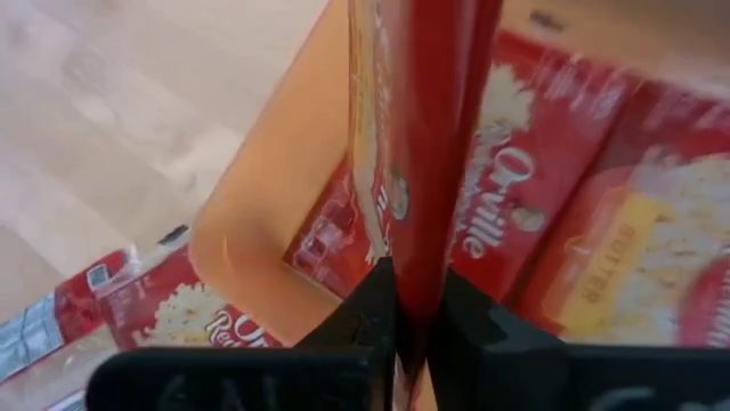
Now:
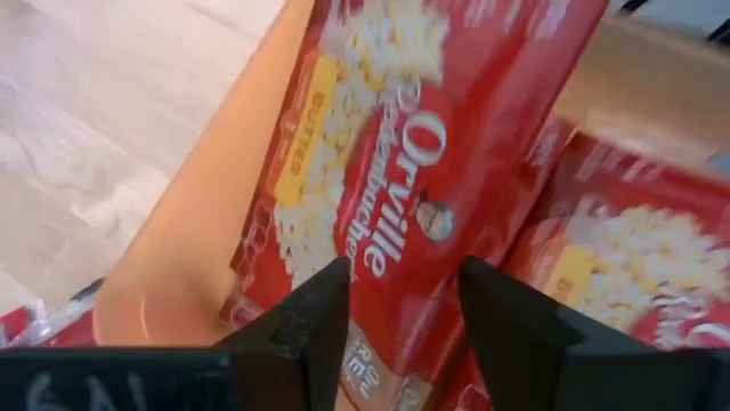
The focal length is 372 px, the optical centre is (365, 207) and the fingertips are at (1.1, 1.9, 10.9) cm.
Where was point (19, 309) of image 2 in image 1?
[116, 252]
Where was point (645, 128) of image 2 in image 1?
[721, 71]
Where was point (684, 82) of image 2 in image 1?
out of view
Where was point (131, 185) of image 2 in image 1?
[207, 145]
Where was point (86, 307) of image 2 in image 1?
[170, 250]
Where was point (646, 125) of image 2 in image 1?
[722, 68]
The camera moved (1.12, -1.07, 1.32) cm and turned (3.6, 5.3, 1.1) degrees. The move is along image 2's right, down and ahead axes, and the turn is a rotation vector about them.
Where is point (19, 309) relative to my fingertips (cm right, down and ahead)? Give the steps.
Same point in image 1: (116, 252)
Lens distortion: small
With the camera's turn undone = (116, 252) rotated by (-3.6, -5.3, -1.1) degrees = (61, 286)
Disparity in x = 61 − 19 = 42 px
Pixels from centre = 61 − 365 = -304 px
Depth = (focal length × move right − pixels from centre × move ahead) ÷ disparity = (372 × 1.12 − (-304) × 1.32) ÷ 42 = (416.64 − (-401.28)) ÷ 42 = 817.92 ÷ 42 = 19.5 cm
Right of the camera ≈ -18.4 cm
Down from the camera ≈ 5.4 cm
From the fingertips = (right, down, depth) − fingertips = (-18.4, 5.4, 19.5) − (1.1, 1.9, 10.9) = (-19.5, 3.5, 8.6) cm
If I closed now, would that point be between the fingertips? no
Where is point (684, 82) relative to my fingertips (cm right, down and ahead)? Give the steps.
Same point in image 1: out of view, so can't triangulate
Depth by eye ≈ 14.7 cm
Right of the camera ≈ 12.8 cm
Down from the camera ≈ -5.0 cm
From the fingertips = (right, down, depth) − fingertips = (12.8, -5.0, 14.7) − (1.1, 1.9, 10.9) = (11.7, -6.9, 3.8) cm
If I closed now, would that point be between the fingertips? no
